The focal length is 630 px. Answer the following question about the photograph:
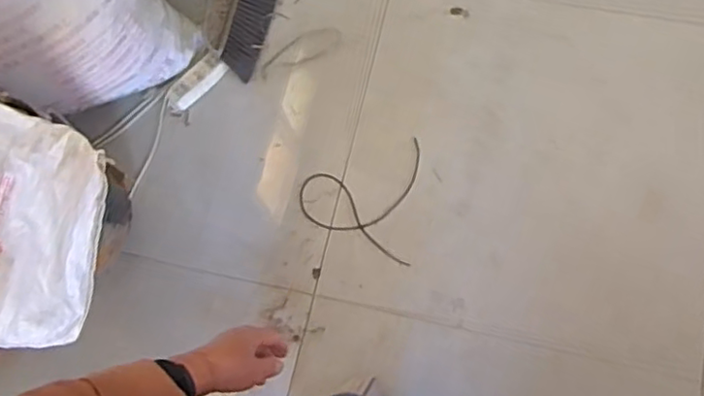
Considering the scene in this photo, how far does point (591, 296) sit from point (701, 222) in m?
0.290

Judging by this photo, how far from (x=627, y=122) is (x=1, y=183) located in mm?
1282

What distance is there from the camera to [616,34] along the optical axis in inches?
58.47

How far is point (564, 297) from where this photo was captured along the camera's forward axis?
1373 mm

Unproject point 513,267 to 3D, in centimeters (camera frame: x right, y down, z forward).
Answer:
(35.7, 15.3, 137.5)

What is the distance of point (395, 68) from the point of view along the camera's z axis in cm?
155.6

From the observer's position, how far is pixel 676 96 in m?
1.439

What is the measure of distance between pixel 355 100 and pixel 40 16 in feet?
2.255

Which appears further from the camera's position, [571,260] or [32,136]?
[571,260]

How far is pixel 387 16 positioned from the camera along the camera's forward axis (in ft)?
5.236

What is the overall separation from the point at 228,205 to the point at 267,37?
436 mm

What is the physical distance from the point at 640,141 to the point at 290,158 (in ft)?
2.682

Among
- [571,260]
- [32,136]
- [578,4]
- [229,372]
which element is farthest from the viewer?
[578,4]

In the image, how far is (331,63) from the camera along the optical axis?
158.1 centimetres

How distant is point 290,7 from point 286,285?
71.5 centimetres

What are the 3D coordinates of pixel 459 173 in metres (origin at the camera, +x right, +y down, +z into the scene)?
(0.244, -0.056, 1.419)

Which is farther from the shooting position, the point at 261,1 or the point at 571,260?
the point at 261,1

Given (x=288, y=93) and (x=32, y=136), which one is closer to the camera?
(x=32, y=136)

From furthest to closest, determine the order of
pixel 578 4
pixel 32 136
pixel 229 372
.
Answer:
pixel 578 4
pixel 32 136
pixel 229 372

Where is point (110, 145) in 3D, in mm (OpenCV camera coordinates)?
(-575, -125, 1518)

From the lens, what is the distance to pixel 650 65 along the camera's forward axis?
1.459 metres

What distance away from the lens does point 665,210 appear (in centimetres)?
139.9

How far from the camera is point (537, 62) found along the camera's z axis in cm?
151.1
